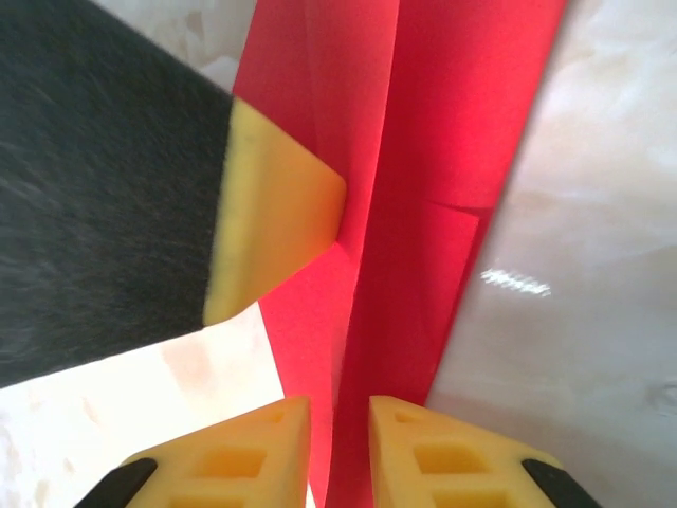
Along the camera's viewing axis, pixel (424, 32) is 96 mm out.
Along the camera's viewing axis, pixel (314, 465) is 110 mm out.
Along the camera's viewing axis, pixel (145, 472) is 60 mm out.
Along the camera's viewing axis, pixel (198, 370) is 137 mm out.
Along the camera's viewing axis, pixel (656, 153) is 76 mm out.
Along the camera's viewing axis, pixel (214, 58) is 141 mm out.
